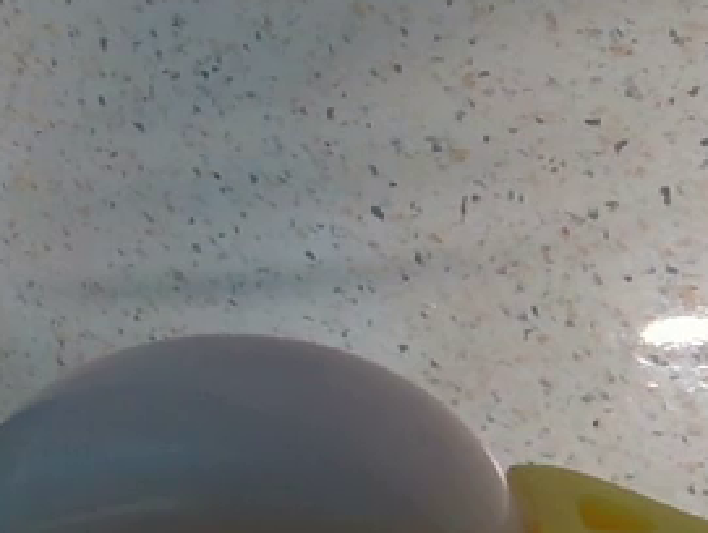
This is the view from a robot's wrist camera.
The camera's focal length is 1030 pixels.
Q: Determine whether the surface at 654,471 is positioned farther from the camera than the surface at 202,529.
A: yes
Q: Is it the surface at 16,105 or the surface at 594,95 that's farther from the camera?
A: The surface at 16,105, I'd say.
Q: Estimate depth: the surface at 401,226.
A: Around 0.269 m.
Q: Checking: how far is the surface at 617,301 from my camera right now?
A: 0.249 m or so.
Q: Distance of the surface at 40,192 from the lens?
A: Roughly 0.337 m.
